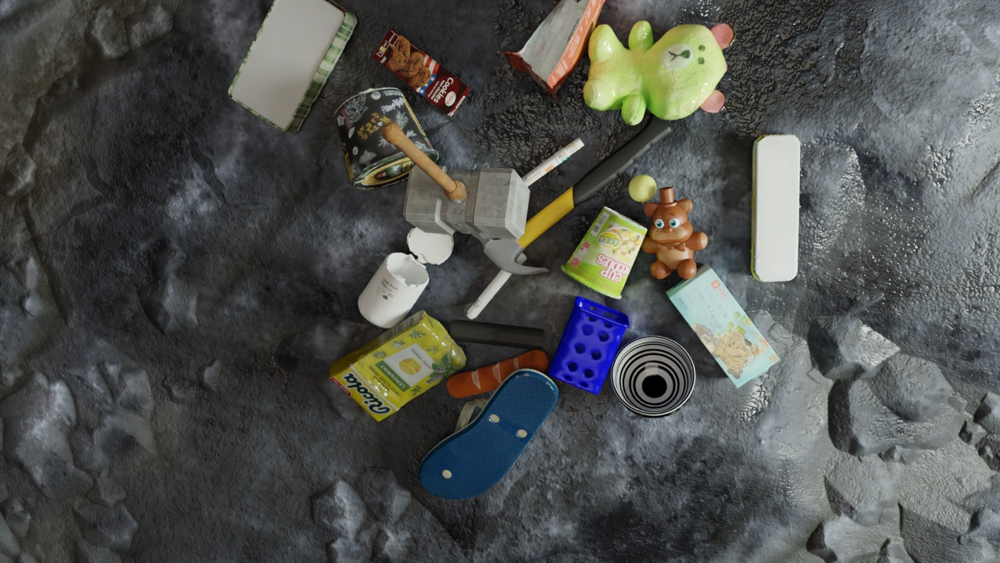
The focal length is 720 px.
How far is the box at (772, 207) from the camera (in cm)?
102.4
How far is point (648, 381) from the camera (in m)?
1.03
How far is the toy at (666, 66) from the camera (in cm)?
99.2
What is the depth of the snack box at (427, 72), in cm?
106.1
